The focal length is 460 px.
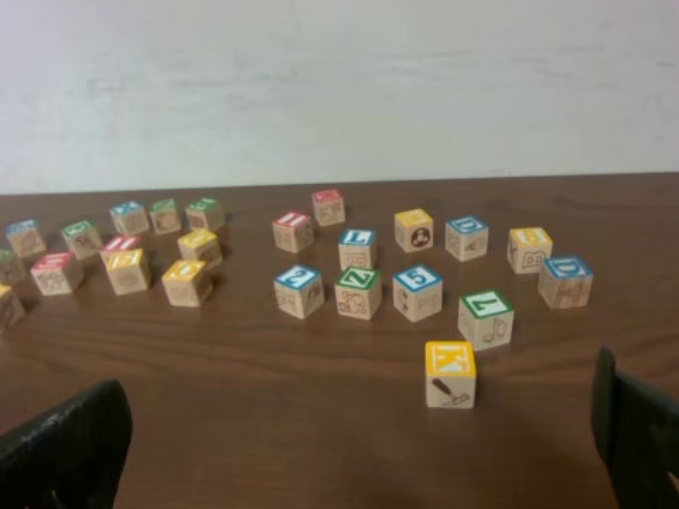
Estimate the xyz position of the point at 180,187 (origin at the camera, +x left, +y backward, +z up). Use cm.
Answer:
(22.7, -66.3, 9.7)

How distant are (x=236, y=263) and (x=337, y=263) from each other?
0.104 m

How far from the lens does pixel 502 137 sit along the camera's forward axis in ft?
1.877

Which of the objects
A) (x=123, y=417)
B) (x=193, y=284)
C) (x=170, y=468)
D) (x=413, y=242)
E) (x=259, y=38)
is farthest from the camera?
(x=259, y=38)

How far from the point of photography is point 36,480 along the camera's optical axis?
6.8 centimetres

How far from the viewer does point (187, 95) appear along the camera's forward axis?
592 millimetres

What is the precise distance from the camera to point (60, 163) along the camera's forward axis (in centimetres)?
66.5

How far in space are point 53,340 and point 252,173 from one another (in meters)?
0.329

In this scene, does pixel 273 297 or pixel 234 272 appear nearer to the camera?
pixel 273 297

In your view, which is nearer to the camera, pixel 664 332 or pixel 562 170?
pixel 664 332

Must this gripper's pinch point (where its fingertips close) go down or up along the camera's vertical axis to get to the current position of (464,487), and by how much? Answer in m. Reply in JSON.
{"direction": "down", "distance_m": 0.093}

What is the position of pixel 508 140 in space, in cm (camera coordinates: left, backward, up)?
(-21.4, -57.3, 14.4)

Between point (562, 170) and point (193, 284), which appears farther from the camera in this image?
point (562, 170)

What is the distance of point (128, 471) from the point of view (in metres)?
0.090

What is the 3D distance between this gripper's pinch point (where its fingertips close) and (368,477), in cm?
19.0

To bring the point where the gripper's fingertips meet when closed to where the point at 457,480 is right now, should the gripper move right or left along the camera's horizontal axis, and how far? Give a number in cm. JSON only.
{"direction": "right", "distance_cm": 6.3}

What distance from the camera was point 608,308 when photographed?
0.361 metres

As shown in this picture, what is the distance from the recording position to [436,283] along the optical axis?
14.17 inches

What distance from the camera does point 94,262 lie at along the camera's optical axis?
0.502 meters

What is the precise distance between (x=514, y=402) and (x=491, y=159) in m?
0.377

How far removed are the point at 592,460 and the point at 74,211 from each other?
0.649 m

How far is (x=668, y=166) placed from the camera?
0.566 m

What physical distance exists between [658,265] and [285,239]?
1.157 ft

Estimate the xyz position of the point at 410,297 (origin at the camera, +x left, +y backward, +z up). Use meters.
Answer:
(-0.056, -0.358, -0.034)

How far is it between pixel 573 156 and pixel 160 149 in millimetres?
548

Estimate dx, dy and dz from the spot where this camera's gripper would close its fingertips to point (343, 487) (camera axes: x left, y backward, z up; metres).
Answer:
(0.001, -0.162, -0.096)

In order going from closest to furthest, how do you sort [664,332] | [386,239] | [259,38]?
[664,332]
[386,239]
[259,38]
